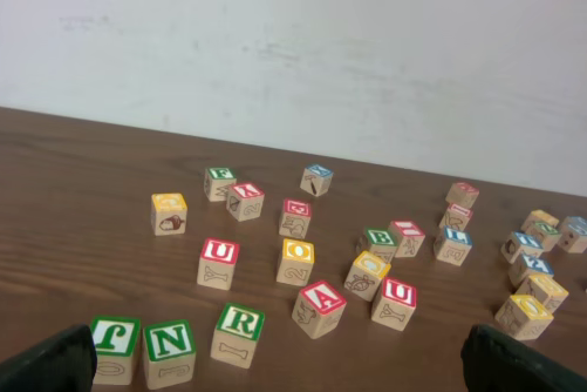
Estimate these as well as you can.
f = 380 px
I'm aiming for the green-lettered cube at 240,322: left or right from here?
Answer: Pretty sure it's left.
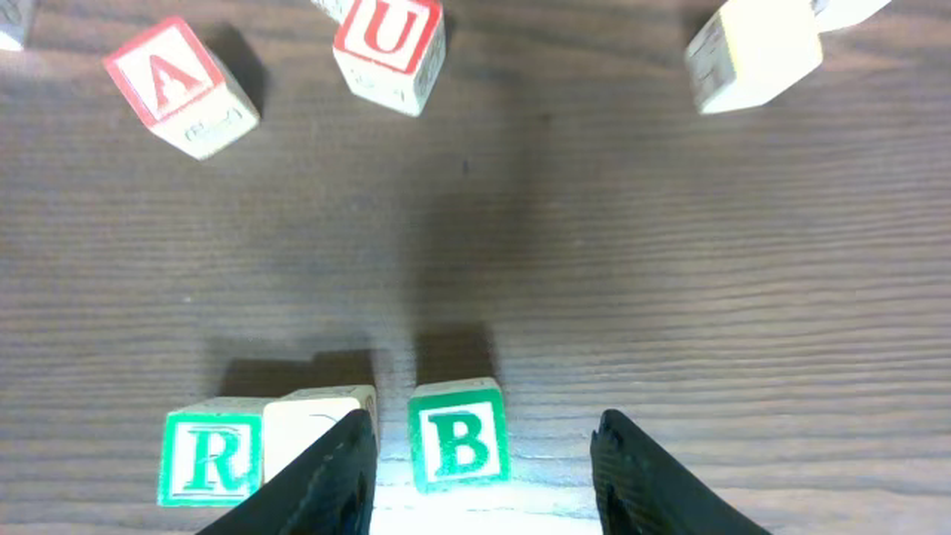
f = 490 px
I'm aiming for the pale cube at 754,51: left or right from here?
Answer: Pretty sure it's right.
